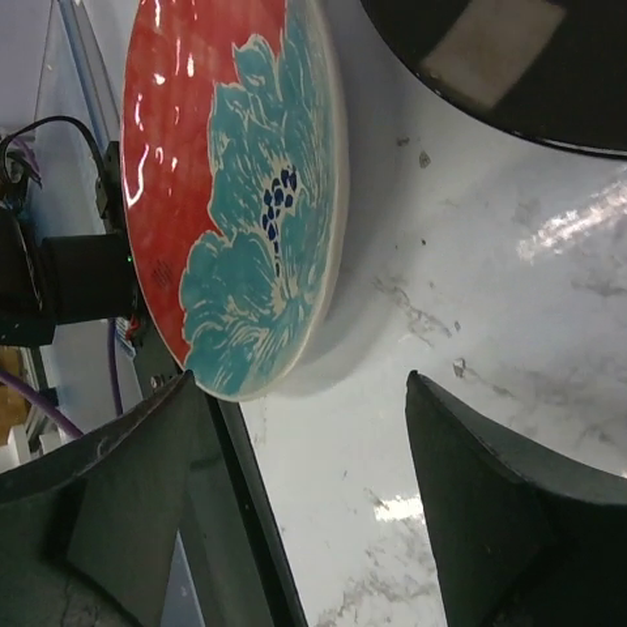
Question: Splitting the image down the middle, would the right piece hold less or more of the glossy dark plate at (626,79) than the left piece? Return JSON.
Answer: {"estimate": "more"}

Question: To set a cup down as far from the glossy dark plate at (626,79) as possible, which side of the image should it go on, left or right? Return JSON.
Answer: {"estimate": "left"}

